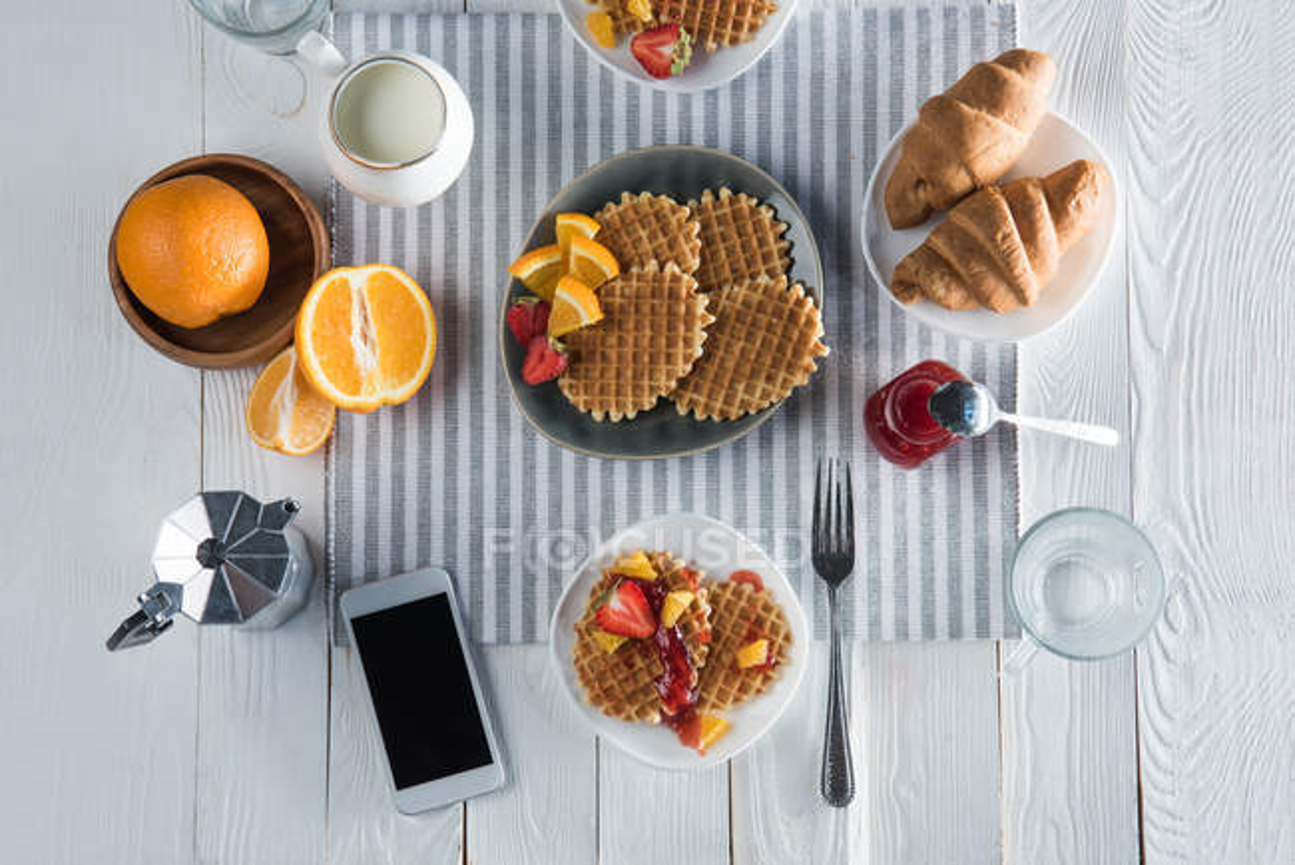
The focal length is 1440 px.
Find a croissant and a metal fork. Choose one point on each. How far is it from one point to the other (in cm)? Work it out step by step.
Croissant: at (1003, 242), depth ≈ 78.2 cm
Metal fork: at (835, 576), depth ≈ 84.7 cm
Gap across the image ≈ 20.5 cm
Depth gap = 84.7 − 78.2 = 6.5 cm
Distance = √(gap across the image² + depth gap²) = √(20.5² + 6.5²) = 21.5 cm
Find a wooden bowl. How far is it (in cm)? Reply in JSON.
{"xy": [279, 284], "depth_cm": 85.6}
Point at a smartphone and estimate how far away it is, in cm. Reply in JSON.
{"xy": [423, 690], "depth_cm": 85.6}
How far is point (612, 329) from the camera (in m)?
0.840
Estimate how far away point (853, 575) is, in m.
0.863
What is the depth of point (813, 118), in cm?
87.1
